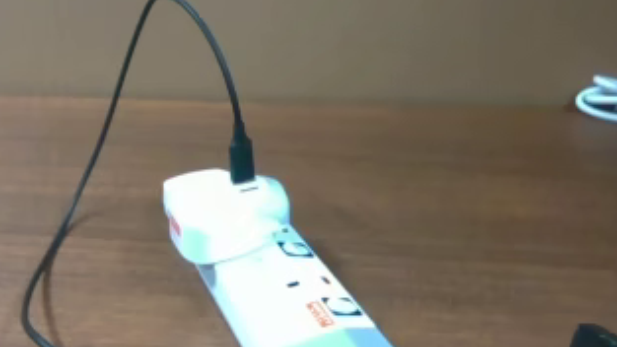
Operator: how much further back is the spot at (393, 16) compared to the spot at (271, 192)
Answer in m. Reply in plain English.
Robot: My estimate is 0.229 m.
Operator: What is the distance between the camera and the spot at (93, 221), in m? Reply in plain English.
Robot: Looks like 0.443 m.
Operator: Is the spot at (487, 251) nearer to the camera than the spot at (314, 154), or the other way round? Reply in plain English.
Robot: The spot at (487, 251) is closest.
Operator: Please tell me the depth of the spot at (62, 115) as seen from the camera. Answer in m. Reply in plain English.
Robot: 0.591 m.
Operator: From the camera, how far is the spot at (91, 245), in m? Reply in plain English.
Robot: It's about 0.421 m away.
Operator: Give me the direct distance from the spot at (93, 221) to the spot at (91, 245). Answer in m. Reply in plain English.
Robot: Looks like 0.027 m.
